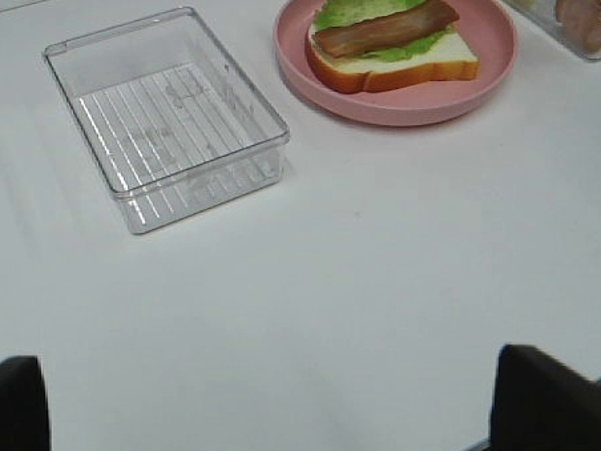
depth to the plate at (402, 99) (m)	0.559
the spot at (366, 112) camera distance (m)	0.524
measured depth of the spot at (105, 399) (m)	0.380
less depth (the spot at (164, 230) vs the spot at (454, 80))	spot at (164, 230)
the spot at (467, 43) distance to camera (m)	0.606
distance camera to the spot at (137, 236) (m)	0.461
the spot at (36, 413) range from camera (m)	0.112
